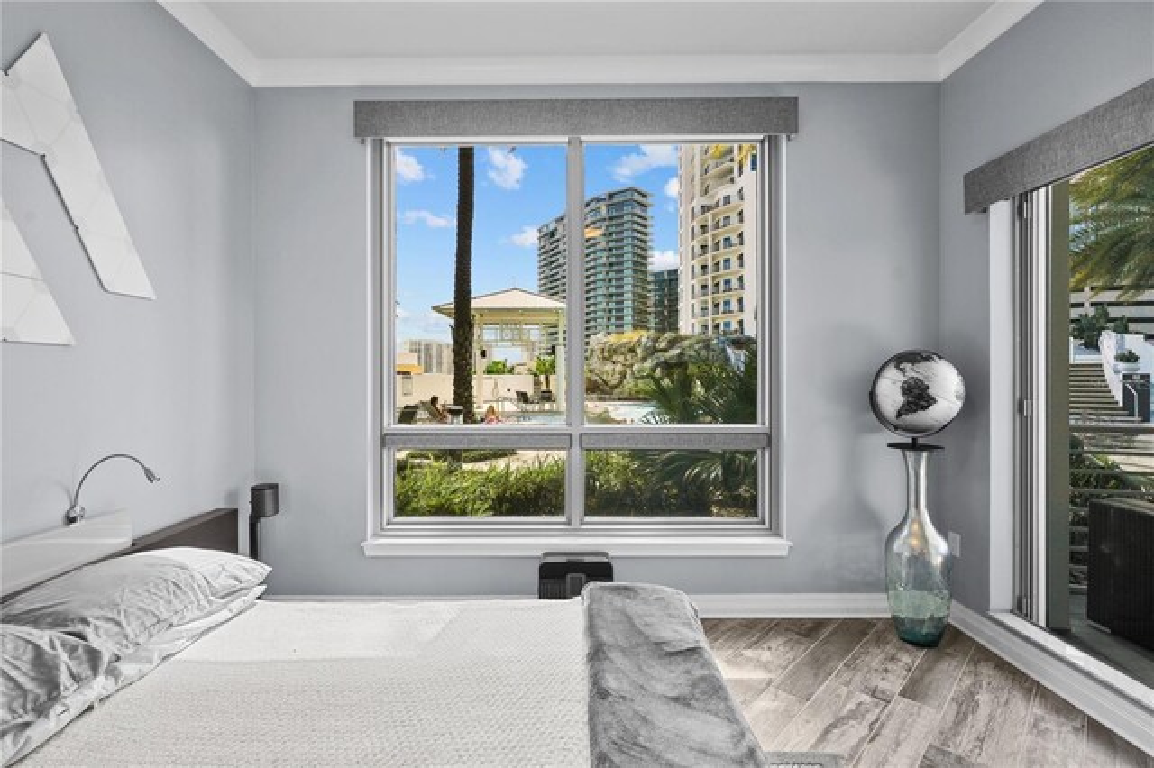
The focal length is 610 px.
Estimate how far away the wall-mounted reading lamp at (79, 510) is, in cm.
202.3
